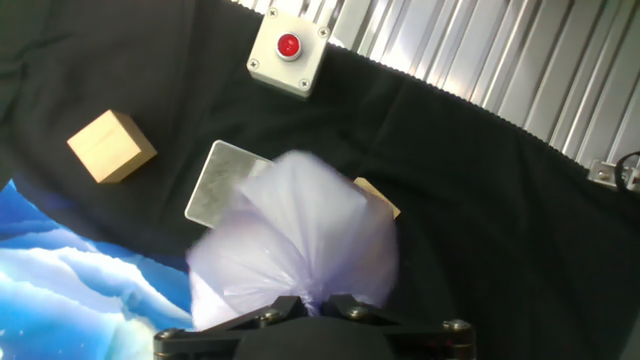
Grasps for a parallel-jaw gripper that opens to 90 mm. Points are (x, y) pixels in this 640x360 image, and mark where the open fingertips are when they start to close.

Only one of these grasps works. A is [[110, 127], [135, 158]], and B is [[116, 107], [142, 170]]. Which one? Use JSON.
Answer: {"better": "B", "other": "too_narrow"}

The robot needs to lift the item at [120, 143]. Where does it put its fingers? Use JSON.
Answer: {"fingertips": [[101, 112], [138, 177]]}

